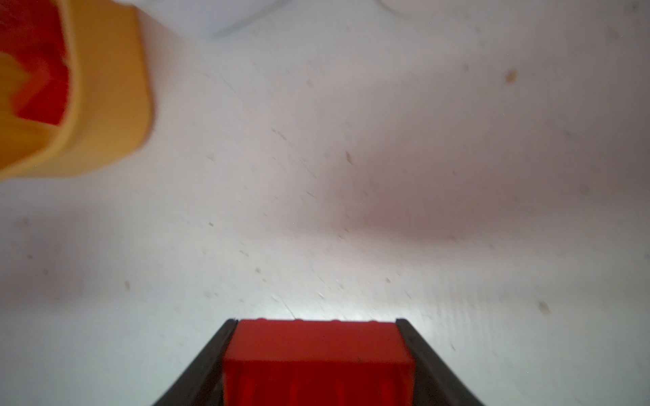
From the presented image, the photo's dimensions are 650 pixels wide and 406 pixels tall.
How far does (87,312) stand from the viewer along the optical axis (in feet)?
0.802

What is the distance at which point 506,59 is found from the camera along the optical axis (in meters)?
0.143

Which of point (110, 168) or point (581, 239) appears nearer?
point (581, 239)

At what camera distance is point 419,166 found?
15.7cm

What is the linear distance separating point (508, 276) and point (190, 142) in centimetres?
26.0

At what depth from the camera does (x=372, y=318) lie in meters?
0.168

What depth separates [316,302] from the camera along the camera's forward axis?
0.179 metres

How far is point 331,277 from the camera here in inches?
6.90

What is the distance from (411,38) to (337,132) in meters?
0.077

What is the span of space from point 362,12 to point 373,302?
7.79 inches

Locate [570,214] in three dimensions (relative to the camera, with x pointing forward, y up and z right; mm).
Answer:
(137, -7, 155)

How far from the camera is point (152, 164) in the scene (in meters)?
0.217

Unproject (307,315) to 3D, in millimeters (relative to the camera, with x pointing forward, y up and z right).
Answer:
(181, -85, -4)

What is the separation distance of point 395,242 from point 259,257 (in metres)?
0.109

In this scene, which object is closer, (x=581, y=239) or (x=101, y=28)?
(x=581, y=239)

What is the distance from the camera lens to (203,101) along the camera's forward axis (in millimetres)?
200

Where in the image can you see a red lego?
(316, 351)

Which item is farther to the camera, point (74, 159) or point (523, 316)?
point (74, 159)
